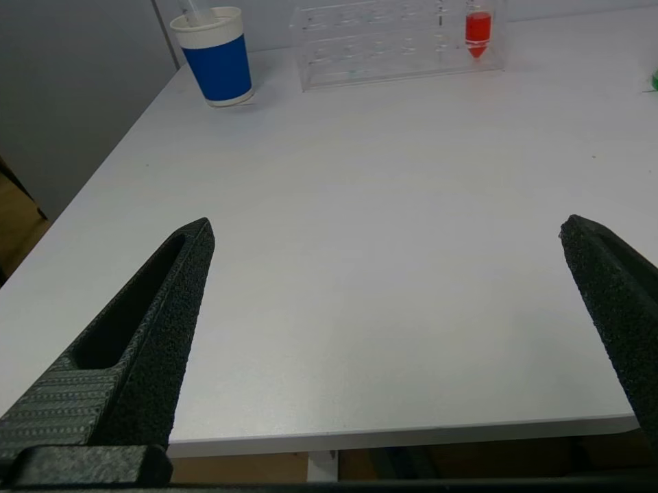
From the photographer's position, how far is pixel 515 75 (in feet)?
1.512

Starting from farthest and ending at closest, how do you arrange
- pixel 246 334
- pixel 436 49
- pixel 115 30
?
pixel 115 30 > pixel 436 49 > pixel 246 334

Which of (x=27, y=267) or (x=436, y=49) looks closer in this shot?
(x=27, y=267)

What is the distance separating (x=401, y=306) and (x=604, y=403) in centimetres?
11.4

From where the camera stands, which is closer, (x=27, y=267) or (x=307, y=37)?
(x=27, y=267)

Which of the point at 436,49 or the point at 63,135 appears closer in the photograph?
the point at 436,49

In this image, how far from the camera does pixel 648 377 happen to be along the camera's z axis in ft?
0.266

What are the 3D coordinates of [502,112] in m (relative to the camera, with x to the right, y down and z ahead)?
(0.166, -0.128, 0.410)

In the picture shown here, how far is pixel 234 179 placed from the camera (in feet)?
1.310

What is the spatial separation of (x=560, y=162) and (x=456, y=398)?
223 mm

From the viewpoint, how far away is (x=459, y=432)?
20.8 centimetres

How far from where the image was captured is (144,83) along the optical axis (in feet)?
2.497

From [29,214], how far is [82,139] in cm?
136.0

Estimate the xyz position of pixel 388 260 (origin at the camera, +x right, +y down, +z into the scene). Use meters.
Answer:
(0.041, 0.009, 0.294)

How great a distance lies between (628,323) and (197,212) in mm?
333

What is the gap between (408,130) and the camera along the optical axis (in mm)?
411

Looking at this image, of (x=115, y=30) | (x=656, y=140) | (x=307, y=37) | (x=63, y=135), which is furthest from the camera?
(x=63, y=135)

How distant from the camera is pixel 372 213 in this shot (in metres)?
0.332

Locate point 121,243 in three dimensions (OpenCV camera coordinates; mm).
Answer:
(-162, -3, 358)

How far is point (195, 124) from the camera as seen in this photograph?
1.617 ft

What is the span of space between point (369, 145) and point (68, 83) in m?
0.648

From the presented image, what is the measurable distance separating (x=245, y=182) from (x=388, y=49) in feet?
0.839

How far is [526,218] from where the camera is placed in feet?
0.985
